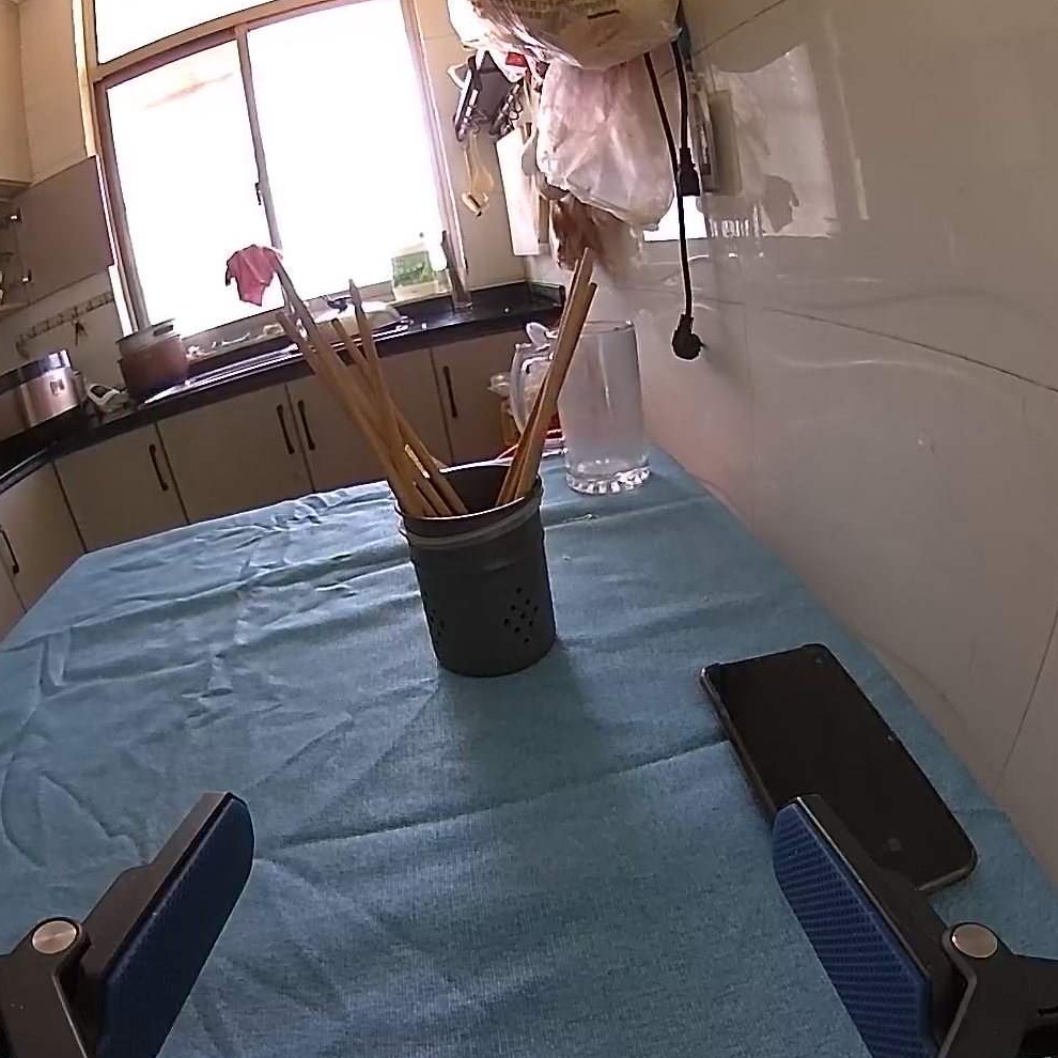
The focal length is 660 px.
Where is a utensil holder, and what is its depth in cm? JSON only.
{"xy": [479, 564], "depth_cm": 33.4}
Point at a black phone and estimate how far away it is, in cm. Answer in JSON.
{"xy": [805, 729], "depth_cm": 28.1}
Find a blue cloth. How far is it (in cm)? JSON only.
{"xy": [514, 979], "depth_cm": 20.8}
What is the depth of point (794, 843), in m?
0.098
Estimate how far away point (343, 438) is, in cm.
155.4
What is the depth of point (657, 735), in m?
0.310
